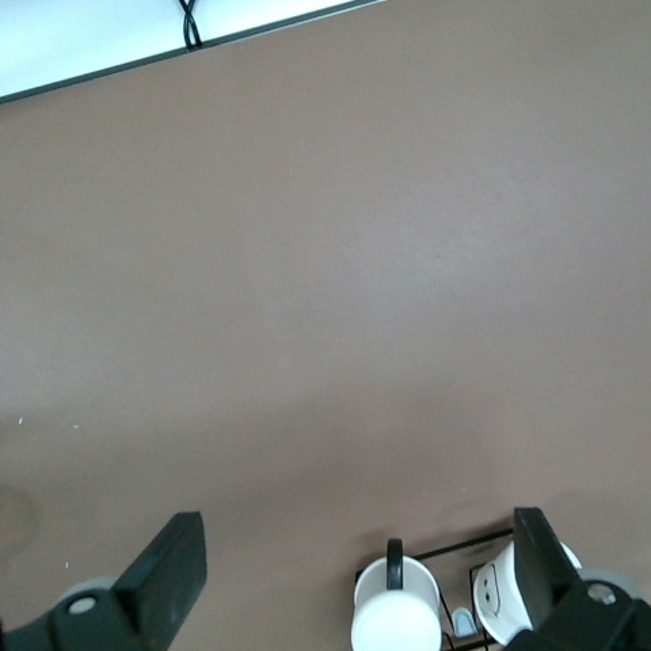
- wrist image vertical delta from the gripper axis to the cup seen at (396, 597): 10in down
- required lateral move for the cup seen at (396, 597): Right
